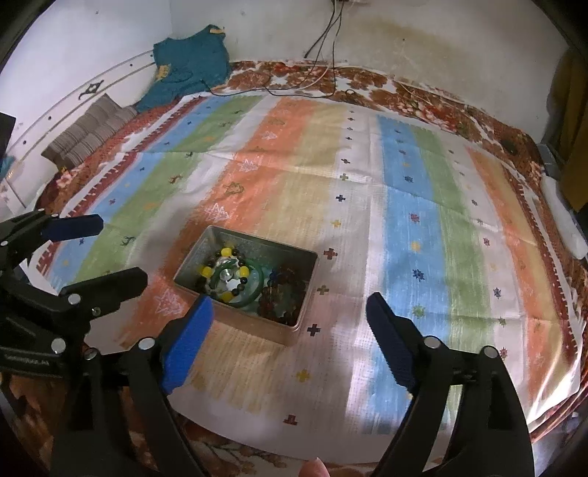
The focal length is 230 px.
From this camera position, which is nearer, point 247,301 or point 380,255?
point 247,301

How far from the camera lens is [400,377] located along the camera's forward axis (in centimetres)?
7.1

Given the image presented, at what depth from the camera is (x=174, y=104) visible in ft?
2.192

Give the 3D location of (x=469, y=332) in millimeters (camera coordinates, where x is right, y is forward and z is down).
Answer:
(267, 242, 140)

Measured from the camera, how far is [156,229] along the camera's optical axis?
1.082 feet

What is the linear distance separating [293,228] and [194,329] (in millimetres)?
272

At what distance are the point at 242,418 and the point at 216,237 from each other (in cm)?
21.9

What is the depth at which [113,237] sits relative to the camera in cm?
31.7

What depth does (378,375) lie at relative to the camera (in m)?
0.215

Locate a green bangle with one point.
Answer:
[257,289]

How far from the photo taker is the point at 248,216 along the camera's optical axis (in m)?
0.361

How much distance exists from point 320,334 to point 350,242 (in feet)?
0.488

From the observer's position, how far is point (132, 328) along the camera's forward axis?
0.220m

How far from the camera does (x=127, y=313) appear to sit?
23.3 centimetres

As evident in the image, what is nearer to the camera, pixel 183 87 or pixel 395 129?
pixel 395 129

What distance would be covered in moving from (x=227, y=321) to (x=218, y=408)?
0.103 metres

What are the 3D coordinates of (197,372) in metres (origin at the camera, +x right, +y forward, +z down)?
(-0.105, 0.200, 0.146)

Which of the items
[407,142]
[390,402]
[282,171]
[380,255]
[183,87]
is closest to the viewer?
[390,402]
